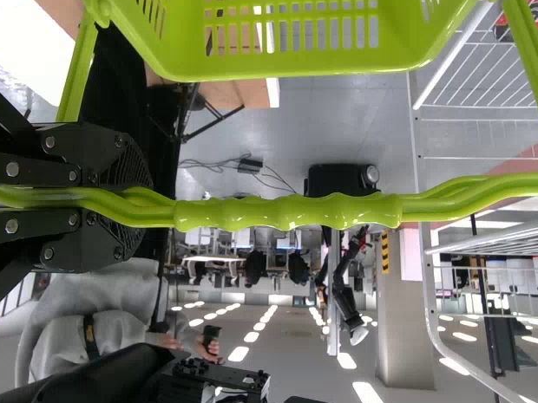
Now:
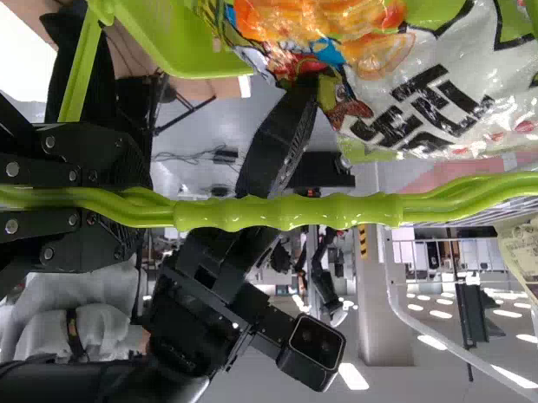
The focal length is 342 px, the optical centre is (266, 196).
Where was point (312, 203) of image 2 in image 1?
moved
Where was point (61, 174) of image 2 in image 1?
on the gripper
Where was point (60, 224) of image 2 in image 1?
on the gripper
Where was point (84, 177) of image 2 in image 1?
on the gripper
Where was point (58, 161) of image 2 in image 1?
on the gripper
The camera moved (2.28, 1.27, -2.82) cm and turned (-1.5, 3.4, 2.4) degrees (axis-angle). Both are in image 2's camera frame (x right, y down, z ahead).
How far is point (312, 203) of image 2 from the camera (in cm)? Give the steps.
In image 1: it moved, so can't triangulate
Depth by eye ~ 13.2 cm
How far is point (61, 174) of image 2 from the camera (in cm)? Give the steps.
In image 1: it moves with the camera, so can't triangulate
Depth by eye ~ 13.8 cm
